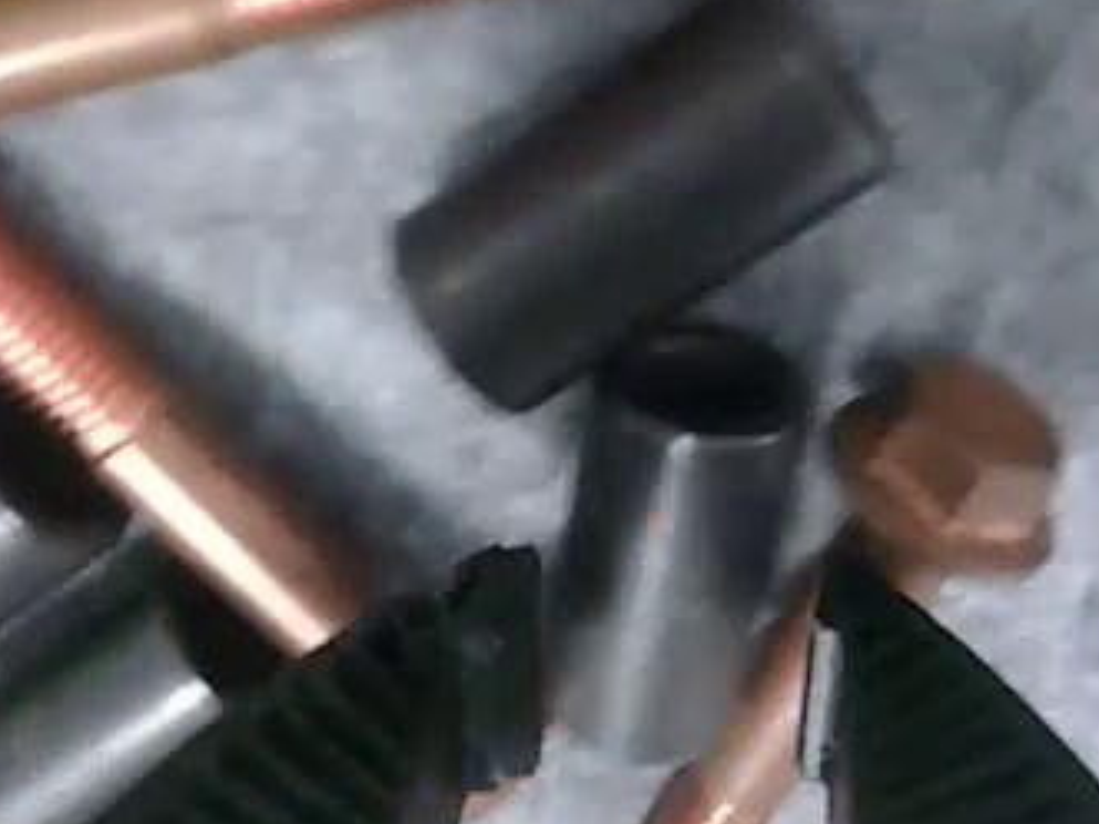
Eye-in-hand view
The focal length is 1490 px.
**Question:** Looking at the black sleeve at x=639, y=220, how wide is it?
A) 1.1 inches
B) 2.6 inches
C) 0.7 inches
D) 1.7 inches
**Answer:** C

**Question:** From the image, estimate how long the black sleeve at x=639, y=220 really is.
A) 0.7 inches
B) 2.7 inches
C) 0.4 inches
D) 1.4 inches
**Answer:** D

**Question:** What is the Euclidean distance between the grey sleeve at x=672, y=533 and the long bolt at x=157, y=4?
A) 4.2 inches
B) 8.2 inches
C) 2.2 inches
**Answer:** C

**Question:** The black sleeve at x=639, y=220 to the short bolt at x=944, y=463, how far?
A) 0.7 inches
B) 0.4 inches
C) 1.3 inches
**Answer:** C

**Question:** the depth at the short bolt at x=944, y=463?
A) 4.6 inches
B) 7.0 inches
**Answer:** A

